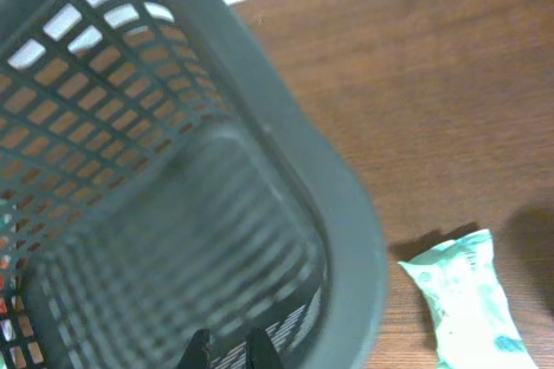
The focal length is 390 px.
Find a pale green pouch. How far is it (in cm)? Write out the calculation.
Location: (483, 356)
Endpoints: (435, 330), (507, 305)
Span in pixels = sqrt((507 - 435)^2 + (330 - 305)^2) = 76 px
Real span ≈ 6.9 cm
Depth = focal length * real span / span in pixels = 390 * 6.9 / 76 = 35.4 cm
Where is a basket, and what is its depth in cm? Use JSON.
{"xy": [115, 206], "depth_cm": 49.4}
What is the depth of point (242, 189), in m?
0.437
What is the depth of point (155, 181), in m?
0.480
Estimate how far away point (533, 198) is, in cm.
35.9
